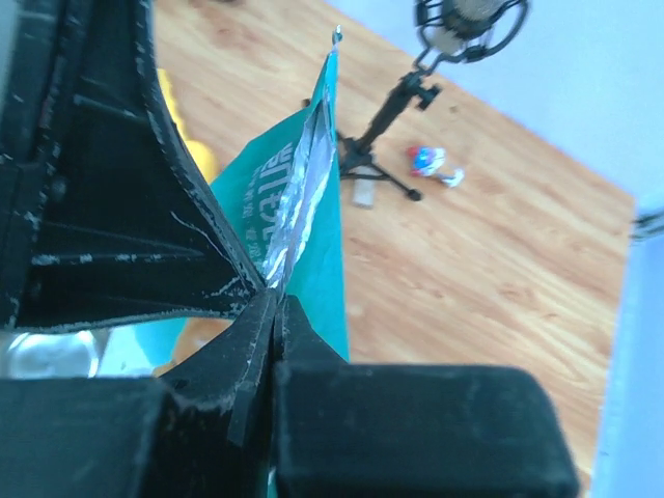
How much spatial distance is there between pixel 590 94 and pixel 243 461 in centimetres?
72.7

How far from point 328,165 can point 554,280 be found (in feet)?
1.89

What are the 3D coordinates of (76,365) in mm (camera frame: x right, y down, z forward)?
(-232, 106, 384)

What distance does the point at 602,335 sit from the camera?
25.28 inches

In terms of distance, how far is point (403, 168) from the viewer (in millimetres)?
618

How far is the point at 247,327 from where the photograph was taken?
109mm

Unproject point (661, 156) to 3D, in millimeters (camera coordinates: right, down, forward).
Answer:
(476, -135, 683)

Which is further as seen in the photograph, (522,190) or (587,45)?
(522,190)

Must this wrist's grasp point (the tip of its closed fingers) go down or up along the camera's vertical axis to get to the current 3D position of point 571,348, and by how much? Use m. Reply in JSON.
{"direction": "down", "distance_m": 0.114}

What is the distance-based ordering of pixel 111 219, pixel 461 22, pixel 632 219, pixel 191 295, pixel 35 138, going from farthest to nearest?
pixel 632 219
pixel 461 22
pixel 191 295
pixel 111 219
pixel 35 138

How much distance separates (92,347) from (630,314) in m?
0.75

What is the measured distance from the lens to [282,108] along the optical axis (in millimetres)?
584

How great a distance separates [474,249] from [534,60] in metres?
0.27

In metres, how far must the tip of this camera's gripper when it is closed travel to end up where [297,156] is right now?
0.06

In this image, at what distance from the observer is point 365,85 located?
643 millimetres

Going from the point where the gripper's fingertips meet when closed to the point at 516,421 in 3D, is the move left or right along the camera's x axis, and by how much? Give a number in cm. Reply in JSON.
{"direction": "right", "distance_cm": 3.2}

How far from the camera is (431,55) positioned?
0.40 m

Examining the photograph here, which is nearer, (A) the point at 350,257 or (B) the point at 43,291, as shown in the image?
(B) the point at 43,291

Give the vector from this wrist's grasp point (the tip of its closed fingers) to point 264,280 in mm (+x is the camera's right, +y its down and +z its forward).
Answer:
(-5, -6, 2)

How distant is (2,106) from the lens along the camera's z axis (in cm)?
6.9

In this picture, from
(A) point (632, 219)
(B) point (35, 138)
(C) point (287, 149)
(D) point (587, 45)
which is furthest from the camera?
(A) point (632, 219)

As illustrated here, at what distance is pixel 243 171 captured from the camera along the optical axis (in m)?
0.21

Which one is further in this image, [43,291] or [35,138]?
[43,291]

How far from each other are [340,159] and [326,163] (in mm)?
377

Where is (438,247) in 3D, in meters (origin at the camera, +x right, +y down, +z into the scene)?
(0.137, -0.002, 0.597)

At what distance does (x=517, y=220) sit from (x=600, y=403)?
0.853 ft

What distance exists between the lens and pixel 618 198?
29.31 inches
